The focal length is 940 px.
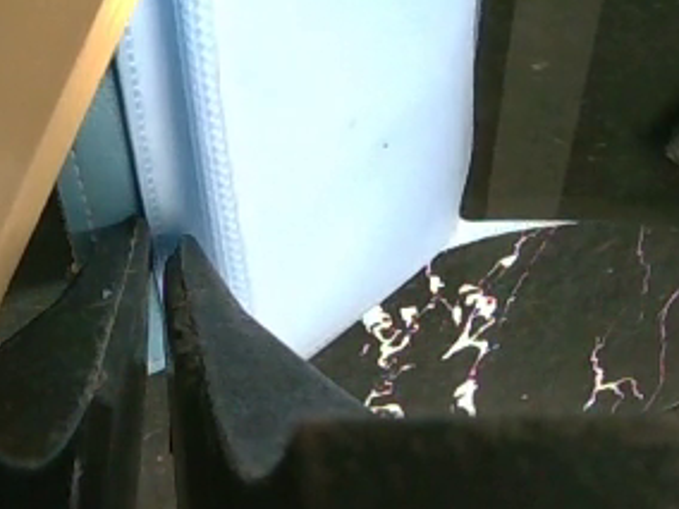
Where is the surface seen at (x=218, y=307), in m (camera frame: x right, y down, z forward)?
(-0.014, 0.006, 0.110)

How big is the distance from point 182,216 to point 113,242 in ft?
0.04

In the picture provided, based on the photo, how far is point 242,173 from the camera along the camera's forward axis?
13.7 cm

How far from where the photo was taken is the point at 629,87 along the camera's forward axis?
0.512 ft

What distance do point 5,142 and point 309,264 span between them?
0.08 m

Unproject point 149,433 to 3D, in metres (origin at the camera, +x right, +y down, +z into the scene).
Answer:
(-0.038, 0.035, 0.187)

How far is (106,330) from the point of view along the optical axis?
0.10 m

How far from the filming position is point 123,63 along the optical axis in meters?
0.12

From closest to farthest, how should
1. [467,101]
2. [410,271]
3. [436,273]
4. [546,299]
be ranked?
[467,101]
[410,271]
[436,273]
[546,299]

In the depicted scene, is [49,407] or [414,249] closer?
[49,407]

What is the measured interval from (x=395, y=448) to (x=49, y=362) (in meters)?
0.06

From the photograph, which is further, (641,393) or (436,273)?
(641,393)

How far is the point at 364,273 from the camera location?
17.0 centimetres

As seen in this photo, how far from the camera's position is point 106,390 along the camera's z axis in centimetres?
9.1

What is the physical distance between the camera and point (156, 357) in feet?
0.55

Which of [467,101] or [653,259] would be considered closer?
[467,101]

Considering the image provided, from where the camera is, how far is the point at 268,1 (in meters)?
0.12

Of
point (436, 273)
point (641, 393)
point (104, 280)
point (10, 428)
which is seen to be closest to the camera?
point (10, 428)

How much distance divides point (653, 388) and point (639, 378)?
11mm

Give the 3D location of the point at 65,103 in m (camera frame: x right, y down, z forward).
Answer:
(-0.023, -0.013, 0.078)

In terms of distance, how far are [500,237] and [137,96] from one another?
0.335ft

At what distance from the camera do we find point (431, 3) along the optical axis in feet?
0.46

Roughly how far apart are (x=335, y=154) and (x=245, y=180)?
0.053 feet
